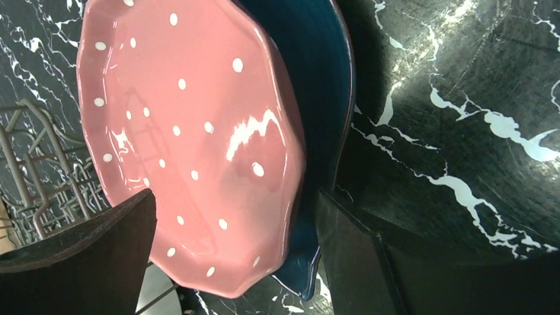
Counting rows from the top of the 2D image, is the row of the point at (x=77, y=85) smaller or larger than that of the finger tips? smaller
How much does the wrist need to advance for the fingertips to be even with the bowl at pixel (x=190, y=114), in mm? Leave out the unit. 55
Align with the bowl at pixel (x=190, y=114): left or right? left
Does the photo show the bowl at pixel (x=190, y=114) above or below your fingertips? above
